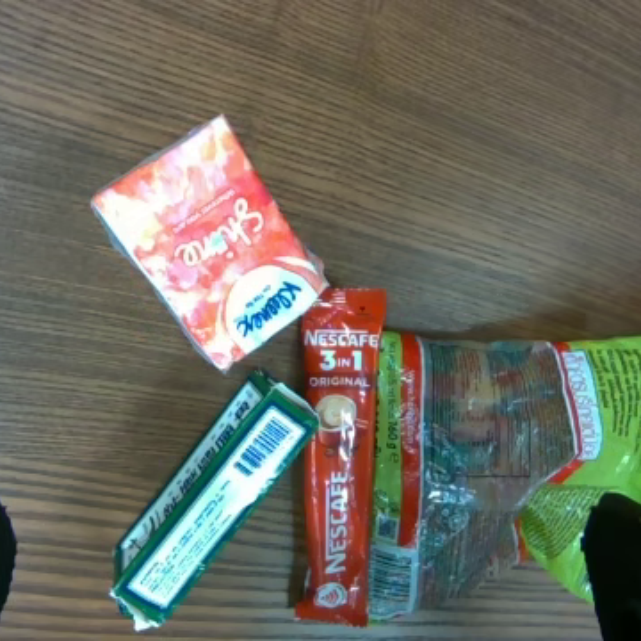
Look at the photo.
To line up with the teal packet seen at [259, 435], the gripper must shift left.
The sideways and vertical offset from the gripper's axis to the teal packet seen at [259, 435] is 1 inch to the left and 2 inches down.
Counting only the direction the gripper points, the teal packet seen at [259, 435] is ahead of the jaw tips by 4 inches.
